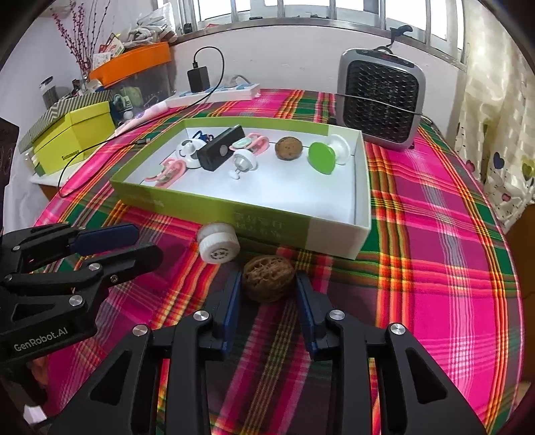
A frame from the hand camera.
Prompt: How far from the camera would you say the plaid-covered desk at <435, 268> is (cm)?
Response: Maybe 12.2 cm.

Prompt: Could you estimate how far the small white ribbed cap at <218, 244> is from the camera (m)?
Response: The small white ribbed cap at <218, 244> sits about 0.124 m away.

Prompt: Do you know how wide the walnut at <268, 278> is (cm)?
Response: 2.8 cm wide.

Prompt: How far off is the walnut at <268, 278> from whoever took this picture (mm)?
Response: 106 mm from the camera.

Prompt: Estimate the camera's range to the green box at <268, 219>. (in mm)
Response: About 130 mm from the camera.

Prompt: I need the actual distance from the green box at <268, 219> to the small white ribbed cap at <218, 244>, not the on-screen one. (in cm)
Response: It comes to 3.5 cm.

